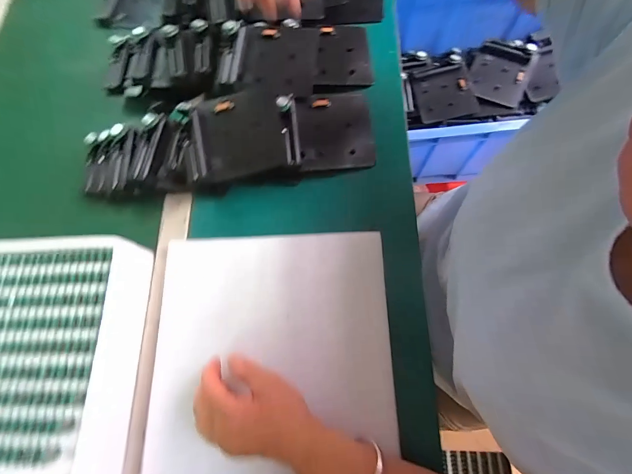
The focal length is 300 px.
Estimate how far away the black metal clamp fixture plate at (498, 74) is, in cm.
61.0
